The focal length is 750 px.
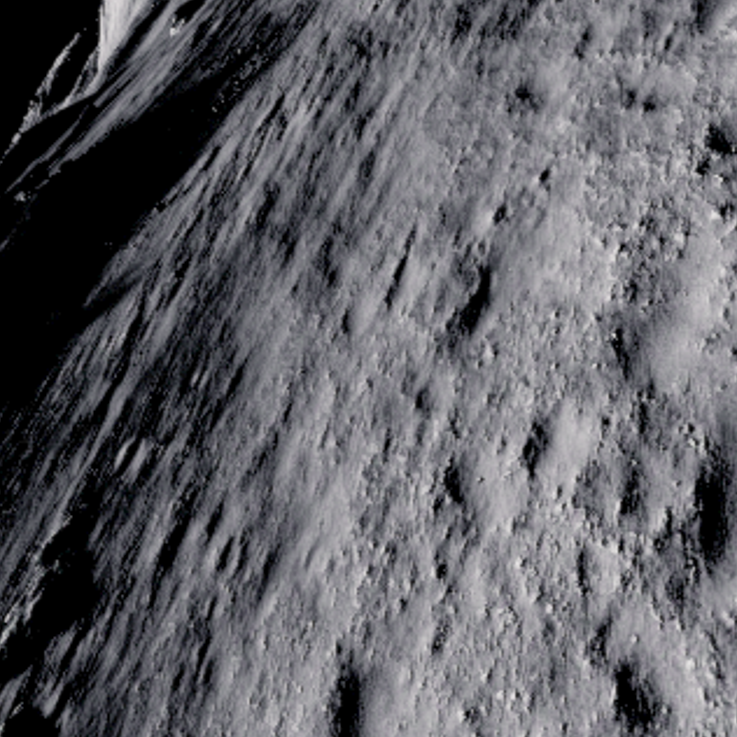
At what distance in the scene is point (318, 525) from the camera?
8944 mm

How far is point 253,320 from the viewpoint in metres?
13.6

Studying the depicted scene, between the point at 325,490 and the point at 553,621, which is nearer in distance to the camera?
the point at 553,621

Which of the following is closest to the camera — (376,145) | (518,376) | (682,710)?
(682,710)

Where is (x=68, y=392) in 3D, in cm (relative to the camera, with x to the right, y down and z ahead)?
(-743, 55, 2001)

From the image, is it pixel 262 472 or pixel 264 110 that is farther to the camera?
pixel 264 110

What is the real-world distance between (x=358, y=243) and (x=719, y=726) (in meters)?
8.87

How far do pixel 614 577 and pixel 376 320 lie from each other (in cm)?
553

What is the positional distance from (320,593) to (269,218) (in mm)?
9400

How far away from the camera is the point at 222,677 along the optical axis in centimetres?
904

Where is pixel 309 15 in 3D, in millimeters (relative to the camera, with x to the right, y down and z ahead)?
(-1793, -11105, 23177)

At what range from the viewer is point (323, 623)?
8.01m

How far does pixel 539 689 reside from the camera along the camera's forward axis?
18.1 ft

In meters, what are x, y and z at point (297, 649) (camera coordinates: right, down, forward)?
(-0.70, 2.92, 8.16)

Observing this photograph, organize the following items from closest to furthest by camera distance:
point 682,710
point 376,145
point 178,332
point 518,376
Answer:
1. point 682,710
2. point 518,376
3. point 376,145
4. point 178,332

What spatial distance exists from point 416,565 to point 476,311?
2894 millimetres

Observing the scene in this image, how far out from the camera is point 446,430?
7857 mm

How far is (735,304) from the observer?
18.3 ft

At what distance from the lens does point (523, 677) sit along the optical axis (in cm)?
568

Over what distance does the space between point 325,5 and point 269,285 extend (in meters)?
12.6

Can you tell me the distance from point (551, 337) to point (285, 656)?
4.40m

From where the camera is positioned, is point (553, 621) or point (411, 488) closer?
point (553, 621)

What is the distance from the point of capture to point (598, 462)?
6.00 m
